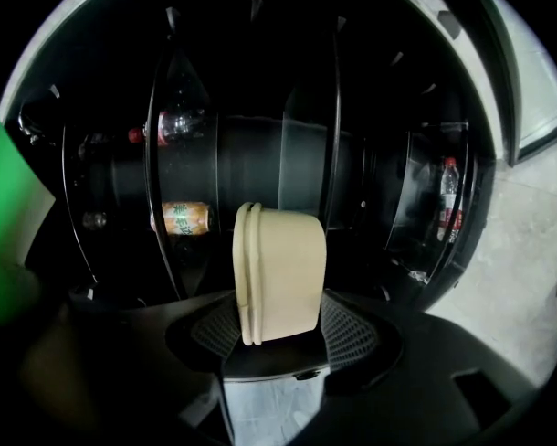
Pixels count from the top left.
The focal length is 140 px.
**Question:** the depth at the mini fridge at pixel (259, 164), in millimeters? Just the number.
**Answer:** 304

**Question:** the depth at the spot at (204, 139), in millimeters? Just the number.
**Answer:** 259

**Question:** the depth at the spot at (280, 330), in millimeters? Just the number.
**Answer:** 85

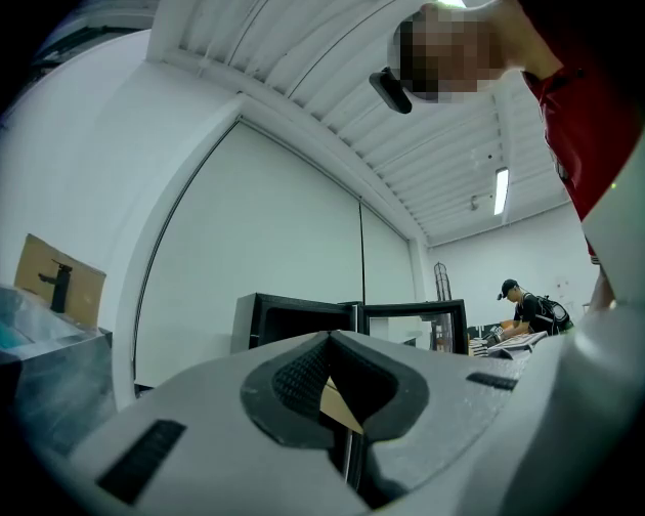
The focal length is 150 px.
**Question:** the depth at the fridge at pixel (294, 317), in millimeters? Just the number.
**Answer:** 516

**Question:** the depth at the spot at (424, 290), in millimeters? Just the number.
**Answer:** 3023

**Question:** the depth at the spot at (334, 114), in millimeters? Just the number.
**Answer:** 1409

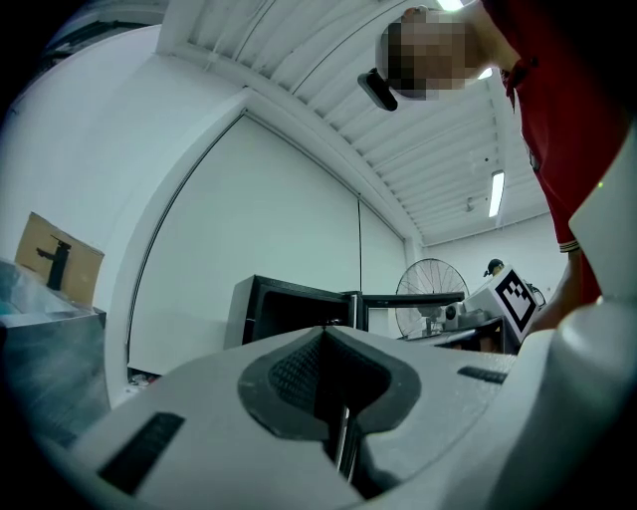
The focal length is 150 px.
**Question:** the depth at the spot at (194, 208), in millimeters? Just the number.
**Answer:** 768

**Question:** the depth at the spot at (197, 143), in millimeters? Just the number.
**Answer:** 676

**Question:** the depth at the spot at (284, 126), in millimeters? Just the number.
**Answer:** 1343

